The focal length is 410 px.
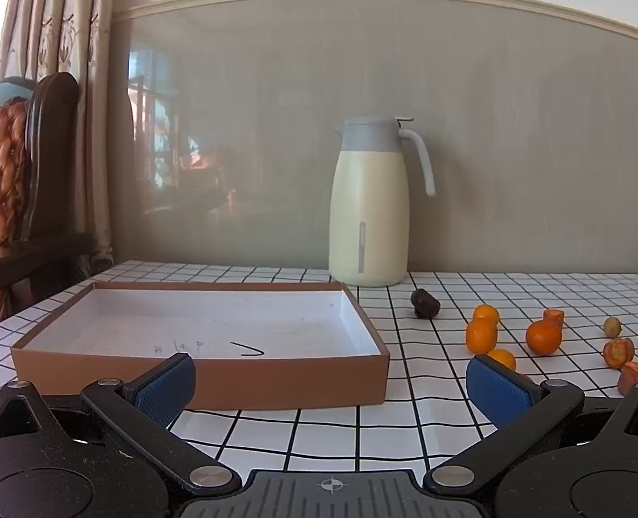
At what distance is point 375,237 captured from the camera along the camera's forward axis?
25.29 inches

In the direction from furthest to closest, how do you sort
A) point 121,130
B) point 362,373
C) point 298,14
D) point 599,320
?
point 121,130 → point 298,14 → point 599,320 → point 362,373

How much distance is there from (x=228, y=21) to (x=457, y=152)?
532 mm

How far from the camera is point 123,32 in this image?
753mm

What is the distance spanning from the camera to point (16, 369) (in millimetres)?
288

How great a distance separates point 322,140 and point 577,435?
739 mm

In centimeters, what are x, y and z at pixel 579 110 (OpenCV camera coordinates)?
(53.9, -31.0, 69.6)

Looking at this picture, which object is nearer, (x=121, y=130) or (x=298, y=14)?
(x=298, y=14)

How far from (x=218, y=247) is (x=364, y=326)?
0.51 meters

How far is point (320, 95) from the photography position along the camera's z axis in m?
0.75

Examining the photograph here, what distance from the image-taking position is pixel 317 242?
803 mm

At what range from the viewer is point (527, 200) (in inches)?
29.34

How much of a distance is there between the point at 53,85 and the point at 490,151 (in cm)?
87.2

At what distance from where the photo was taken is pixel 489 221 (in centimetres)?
76.1

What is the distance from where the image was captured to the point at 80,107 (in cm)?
73.4

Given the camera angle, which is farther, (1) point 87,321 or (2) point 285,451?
(1) point 87,321

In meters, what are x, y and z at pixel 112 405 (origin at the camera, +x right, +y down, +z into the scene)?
(-0.047, 0.033, 0.081)

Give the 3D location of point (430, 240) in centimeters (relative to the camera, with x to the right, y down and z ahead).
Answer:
(21.5, -3.6, 77.9)

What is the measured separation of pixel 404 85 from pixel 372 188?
25.4 centimetres

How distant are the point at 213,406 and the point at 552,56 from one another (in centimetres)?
86.1

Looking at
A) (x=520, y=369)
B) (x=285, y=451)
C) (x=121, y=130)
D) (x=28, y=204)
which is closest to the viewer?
(x=285, y=451)

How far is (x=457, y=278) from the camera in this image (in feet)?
2.37

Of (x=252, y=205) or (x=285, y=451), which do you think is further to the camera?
(x=252, y=205)
